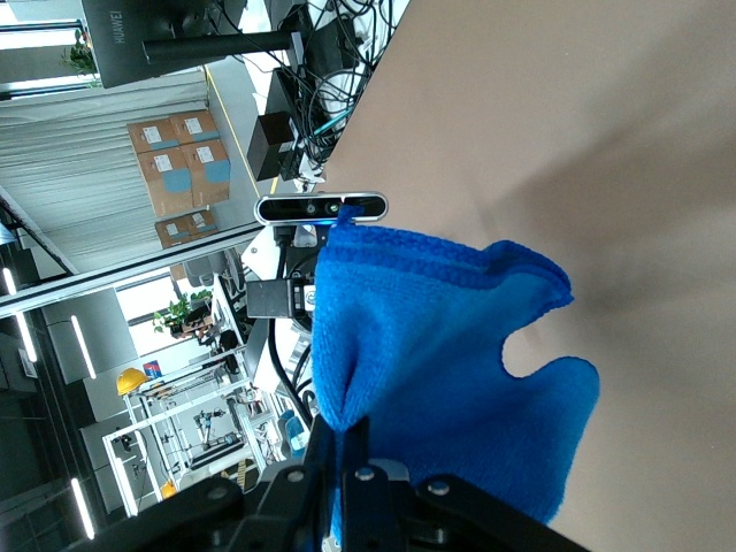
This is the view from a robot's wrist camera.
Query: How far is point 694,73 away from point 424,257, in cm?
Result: roughly 36.5 centimeters
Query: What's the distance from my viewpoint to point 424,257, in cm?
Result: roughly 15.6 centimeters
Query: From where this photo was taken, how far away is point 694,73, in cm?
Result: roughly 36.6 centimeters
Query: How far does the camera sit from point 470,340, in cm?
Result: roughly 17.2 centimeters
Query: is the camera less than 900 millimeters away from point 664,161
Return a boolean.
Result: true
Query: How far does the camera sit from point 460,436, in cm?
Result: roughly 16.5 centimeters
